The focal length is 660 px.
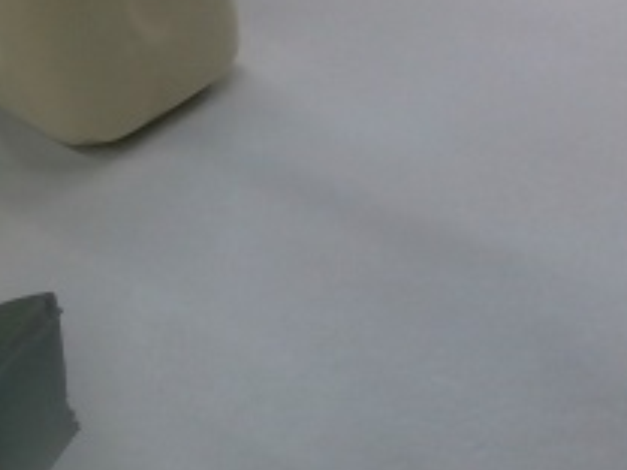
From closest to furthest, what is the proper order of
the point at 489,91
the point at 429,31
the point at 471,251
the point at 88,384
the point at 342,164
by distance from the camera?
the point at 88,384
the point at 471,251
the point at 342,164
the point at 489,91
the point at 429,31

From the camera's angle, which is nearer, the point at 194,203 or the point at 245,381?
the point at 245,381

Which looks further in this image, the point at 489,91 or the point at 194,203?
the point at 489,91

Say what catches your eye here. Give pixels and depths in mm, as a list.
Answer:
- cup [79,19]: 180 mm

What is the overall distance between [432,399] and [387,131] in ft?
0.335

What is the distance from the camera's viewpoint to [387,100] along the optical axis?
23.4 centimetres

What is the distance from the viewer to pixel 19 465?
0.077 m

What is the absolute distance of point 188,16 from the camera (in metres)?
0.207

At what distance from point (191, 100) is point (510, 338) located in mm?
140

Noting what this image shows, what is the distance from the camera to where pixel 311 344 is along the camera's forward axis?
161mm

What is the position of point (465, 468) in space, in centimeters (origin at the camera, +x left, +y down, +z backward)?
(-3.2, 5.0, -13.7)

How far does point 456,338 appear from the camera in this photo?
0.161 m

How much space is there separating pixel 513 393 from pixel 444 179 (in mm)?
76

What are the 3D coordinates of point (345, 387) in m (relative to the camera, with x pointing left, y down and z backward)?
(-0.007, 0.036, -0.152)

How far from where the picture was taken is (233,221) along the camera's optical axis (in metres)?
0.192

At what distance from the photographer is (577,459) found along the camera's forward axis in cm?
13.8

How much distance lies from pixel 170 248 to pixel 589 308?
0.371 ft

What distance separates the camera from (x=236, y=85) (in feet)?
0.796
